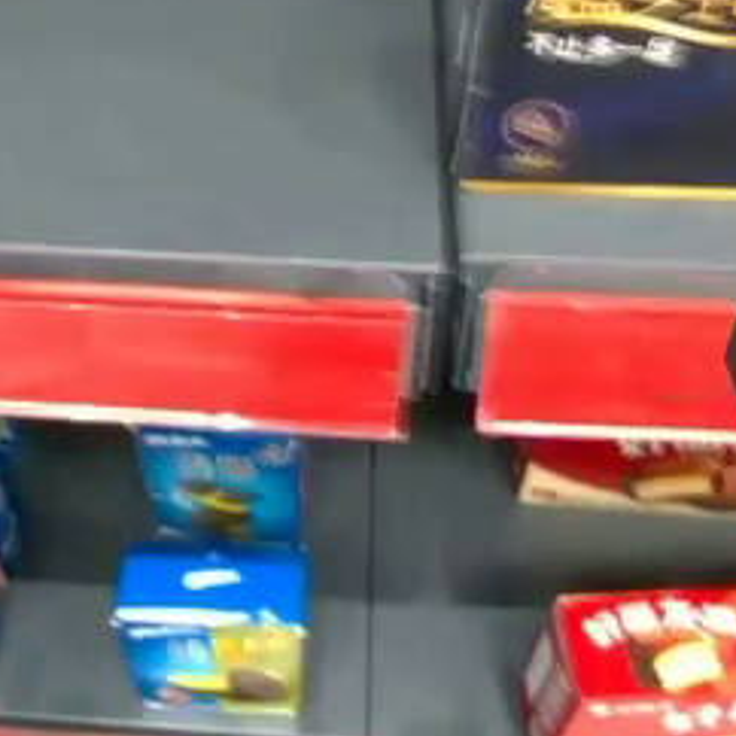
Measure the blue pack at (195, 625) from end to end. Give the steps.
Real size ≈ 8.9 cm
Endpoints: (113, 622), (305, 630)
Apparent size = √((305 - 113)² + (630 - 622)²) = 192 px
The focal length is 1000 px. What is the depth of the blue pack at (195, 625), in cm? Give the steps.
Distance = focal length × real size / apparent size = 1000 × 8.9 / 192 = 46.4 cm
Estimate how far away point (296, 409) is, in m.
0.253
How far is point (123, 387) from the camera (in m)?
0.254
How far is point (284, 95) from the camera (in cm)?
27.5
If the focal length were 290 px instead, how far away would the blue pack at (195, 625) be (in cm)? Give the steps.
Distance = focal length × real size / apparent size = 290 × 8.9 / 192 = 13.4 cm
